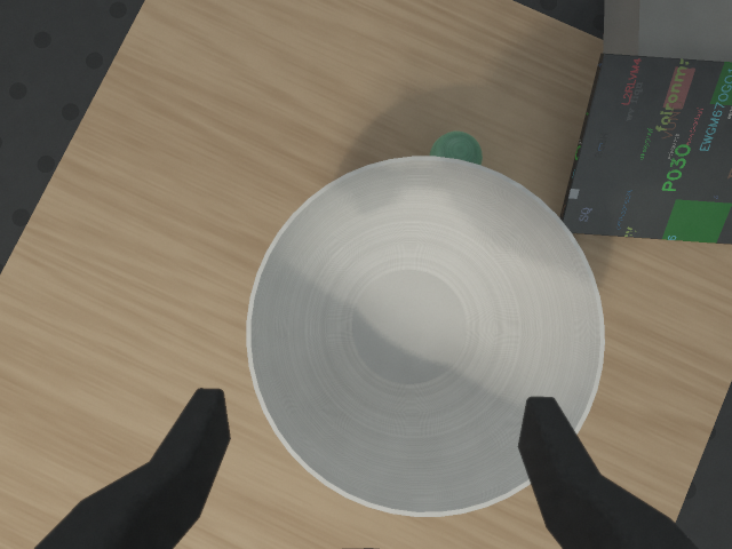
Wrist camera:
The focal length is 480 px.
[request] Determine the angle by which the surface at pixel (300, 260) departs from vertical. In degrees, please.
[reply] about 24°
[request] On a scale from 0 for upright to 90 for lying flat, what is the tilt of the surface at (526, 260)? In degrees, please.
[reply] about 25°
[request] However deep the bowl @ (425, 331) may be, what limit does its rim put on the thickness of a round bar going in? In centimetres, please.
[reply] about 14.2 centimeters
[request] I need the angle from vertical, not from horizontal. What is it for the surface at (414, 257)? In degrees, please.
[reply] about 52°
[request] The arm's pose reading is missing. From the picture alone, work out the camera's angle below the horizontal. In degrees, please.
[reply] about 85°
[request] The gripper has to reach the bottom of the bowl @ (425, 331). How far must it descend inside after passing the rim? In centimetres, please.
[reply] about 7.2 centimeters
